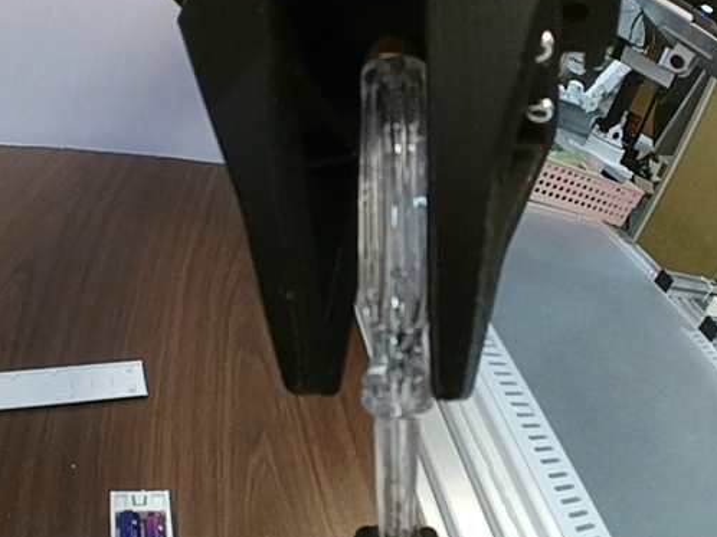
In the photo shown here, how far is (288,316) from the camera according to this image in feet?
0.26

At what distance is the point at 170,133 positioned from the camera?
0.58 m

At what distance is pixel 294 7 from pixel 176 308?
0.983ft

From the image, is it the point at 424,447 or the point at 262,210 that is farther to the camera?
the point at 424,447

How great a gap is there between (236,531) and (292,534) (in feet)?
0.10

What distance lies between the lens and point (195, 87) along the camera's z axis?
56.3 centimetres

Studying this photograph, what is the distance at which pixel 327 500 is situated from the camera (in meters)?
0.25

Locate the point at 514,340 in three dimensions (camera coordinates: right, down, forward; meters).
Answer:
(0.142, 0.065, 0.423)

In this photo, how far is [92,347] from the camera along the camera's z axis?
291 mm

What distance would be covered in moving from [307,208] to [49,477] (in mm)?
232

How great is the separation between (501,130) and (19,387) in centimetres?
30.3

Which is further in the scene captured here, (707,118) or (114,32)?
(707,118)

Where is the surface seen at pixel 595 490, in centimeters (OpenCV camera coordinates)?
(16.7, 15.7, 29.1)

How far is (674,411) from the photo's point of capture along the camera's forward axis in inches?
15.34

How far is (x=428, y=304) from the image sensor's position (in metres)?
0.08

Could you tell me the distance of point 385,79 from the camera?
82 mm

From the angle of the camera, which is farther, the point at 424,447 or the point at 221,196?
the point at 221,196
